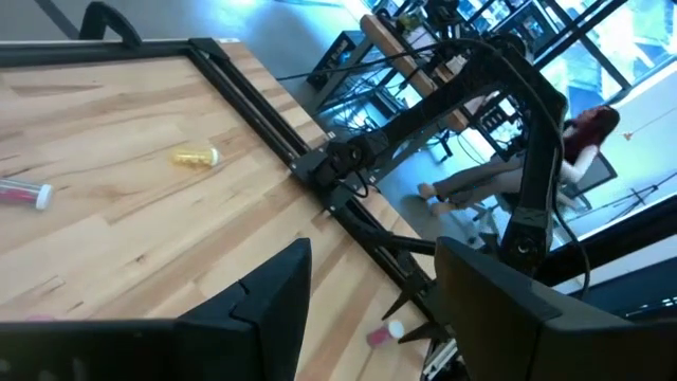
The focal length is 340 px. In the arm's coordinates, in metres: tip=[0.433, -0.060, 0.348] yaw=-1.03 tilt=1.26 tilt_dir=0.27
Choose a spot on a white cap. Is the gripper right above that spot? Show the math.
White cap: pixel (43, 199)
Going straight down, the gripper lands: below the image
Gap right in the image ~ -0.147 m
Gap up in the image ~ 0.186 m
Image right, in the arm's axes = (cos(yaw), sin(yaw)) = (cos(-1.03), sin(-1.03)) = (0.515, -0.857)
Image up, in the arm's axes = (-sin(yaw), cos(yaw)) = (0.857, 0.515)
Move = gap right * image right + gap up * image up = -0.147 * (0.515, -0.857) + 0.186 * (0.857, 0.515) = (0.084, 0.222) m
Target = tip + move = (0.433, -0.060) + (0.084, 0.222) = (0.517, 0.162) m
Length of the move = sqrt(0.084**2 + 0.222**2) = 0.237 m
Lined up (within 0.02 m)? 0.237 >= 0.02, so no
